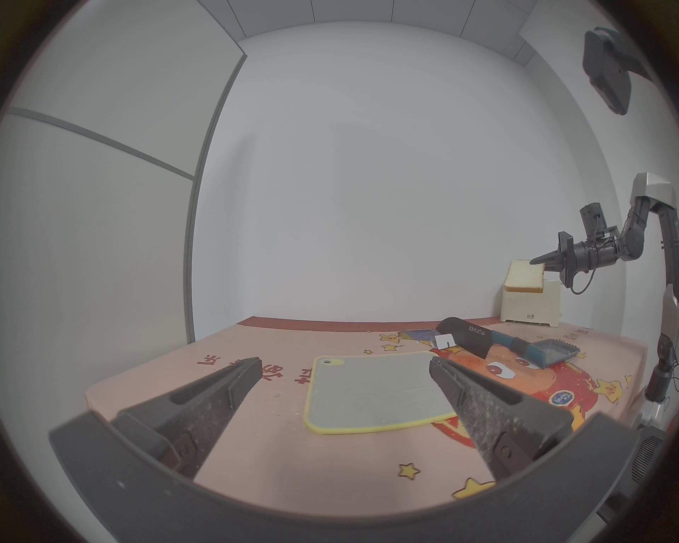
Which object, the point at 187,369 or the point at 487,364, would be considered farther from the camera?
the point at 487,364

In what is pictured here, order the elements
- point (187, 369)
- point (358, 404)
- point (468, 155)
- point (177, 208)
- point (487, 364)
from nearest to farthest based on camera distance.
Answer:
point (358, 404)
point (187, 369)
point (487, 364)
point (177, 208)
point (468, 155)

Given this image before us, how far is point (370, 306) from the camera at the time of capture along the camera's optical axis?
646 mm

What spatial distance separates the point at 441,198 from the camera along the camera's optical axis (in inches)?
25.35

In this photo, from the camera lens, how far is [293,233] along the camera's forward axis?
2.166 ft

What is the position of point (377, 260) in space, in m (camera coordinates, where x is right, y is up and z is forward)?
(0.125, 0.044, 0.648)

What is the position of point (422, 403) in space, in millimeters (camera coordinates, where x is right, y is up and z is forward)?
(106, -175, 202)

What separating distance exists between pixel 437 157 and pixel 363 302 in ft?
2.214

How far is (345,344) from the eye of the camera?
17.29 inches

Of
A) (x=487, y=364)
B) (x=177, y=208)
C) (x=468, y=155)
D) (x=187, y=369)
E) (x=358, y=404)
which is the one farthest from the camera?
(x=468, y=155)

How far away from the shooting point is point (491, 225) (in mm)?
634

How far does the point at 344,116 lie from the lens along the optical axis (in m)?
0.661

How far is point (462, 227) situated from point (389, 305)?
42.4 centimetres

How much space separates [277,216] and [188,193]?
0.344 metres

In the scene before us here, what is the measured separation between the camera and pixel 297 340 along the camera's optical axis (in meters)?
0.448

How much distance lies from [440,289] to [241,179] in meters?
0.921

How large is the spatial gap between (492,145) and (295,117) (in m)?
0.948

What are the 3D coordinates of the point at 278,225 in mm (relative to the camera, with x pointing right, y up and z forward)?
(-243, 179, 663)

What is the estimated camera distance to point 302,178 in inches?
26.09

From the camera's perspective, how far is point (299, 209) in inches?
26.02

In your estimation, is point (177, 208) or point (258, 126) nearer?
point (177, 208)

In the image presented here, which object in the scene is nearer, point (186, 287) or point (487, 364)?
point (487, 364)

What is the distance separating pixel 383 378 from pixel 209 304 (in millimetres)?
744
